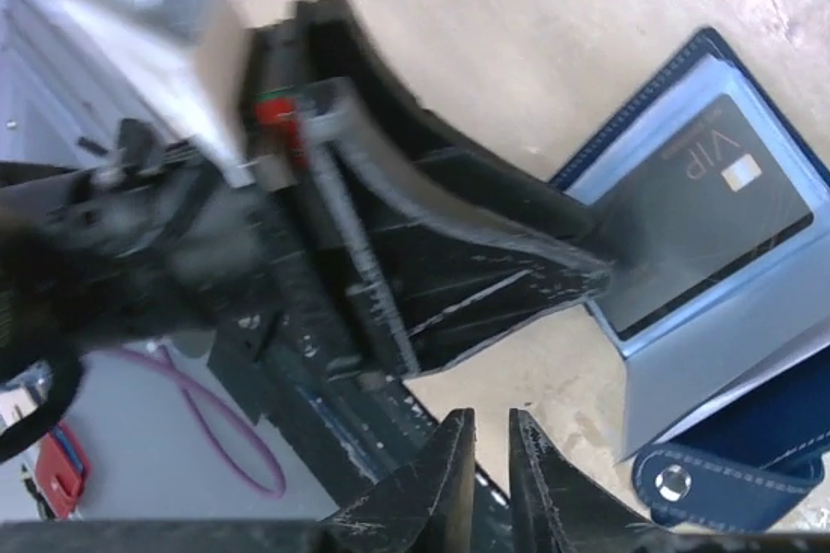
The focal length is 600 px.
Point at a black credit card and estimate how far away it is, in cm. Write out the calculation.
Position in the image: (711, 202)
Edge pixels: (642, 163), (720, 281)
Size in pixels = √((720 - 642)² + (281 - 163)²) = 141 px
True size ≈ 5.3 cm
Depth = focal length × true size / size in pixels = 600 × 5.3 / 141 = 22.6 cm
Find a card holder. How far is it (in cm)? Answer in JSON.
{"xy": [738, 470], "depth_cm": 16.9}
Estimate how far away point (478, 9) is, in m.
0.257
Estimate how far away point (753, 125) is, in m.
0.197
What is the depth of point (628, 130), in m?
0.227
